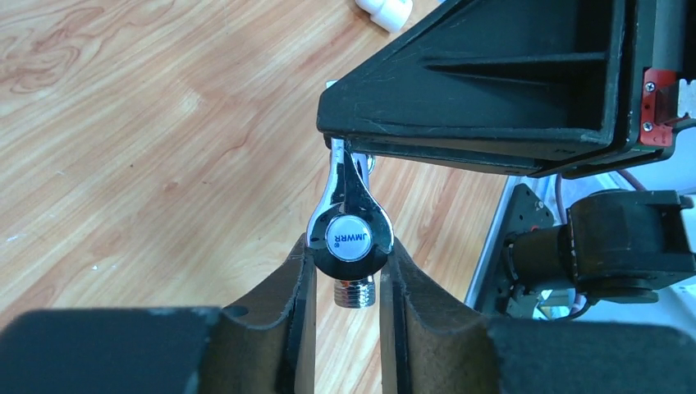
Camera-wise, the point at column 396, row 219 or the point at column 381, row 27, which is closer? The point at column 396, row 219.
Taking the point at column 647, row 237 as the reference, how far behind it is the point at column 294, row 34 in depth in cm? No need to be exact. Approximately 6 cm.
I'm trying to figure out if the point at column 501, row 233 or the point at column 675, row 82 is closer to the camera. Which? The point at column 675, row 82.
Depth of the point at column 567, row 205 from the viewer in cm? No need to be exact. Approximately 48 cm.
